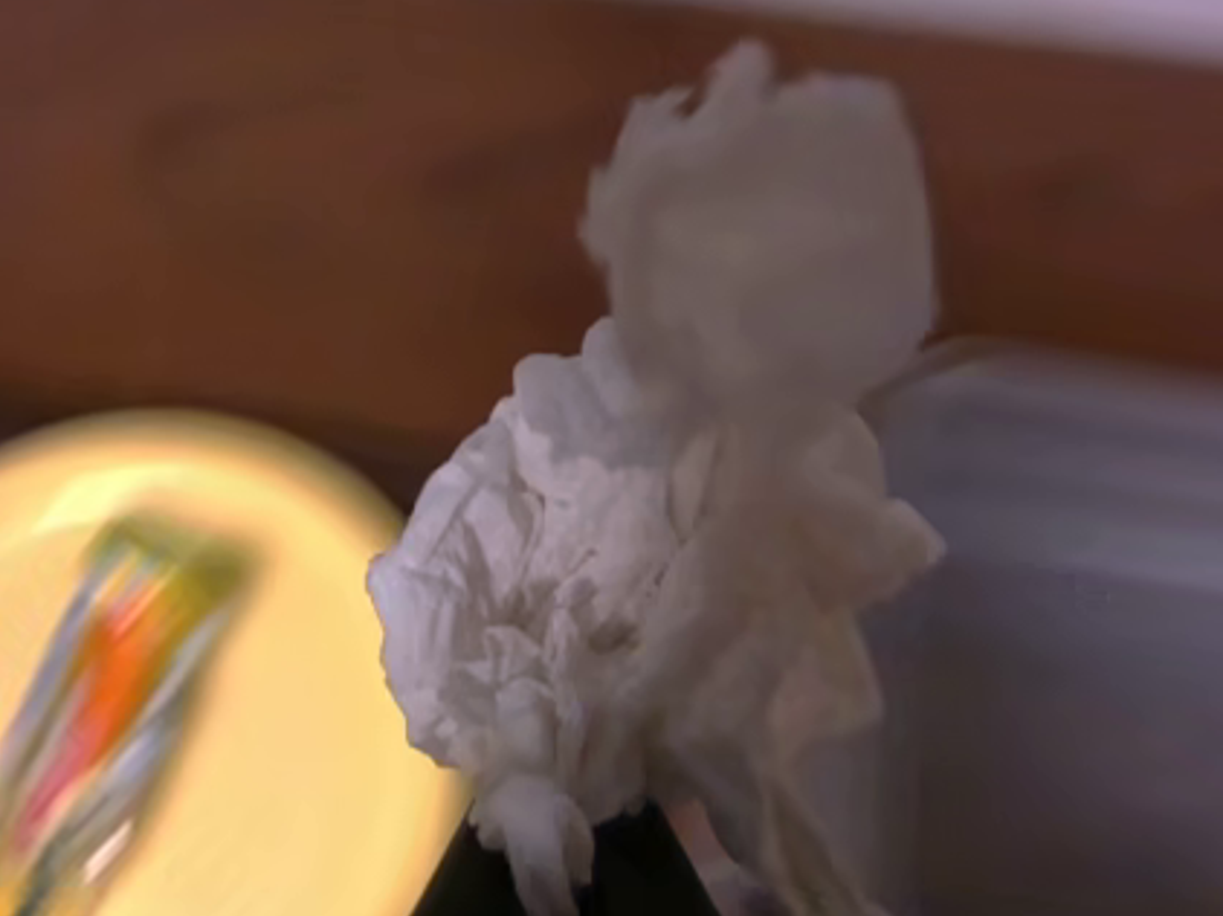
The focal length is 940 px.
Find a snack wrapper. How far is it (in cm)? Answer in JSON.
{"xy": [62, 729], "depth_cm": 25.5}
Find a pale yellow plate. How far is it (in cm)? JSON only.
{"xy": [308, 827], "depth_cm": 25.5}
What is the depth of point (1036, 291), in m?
0.327
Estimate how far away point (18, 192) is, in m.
0.317
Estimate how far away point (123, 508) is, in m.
0.270
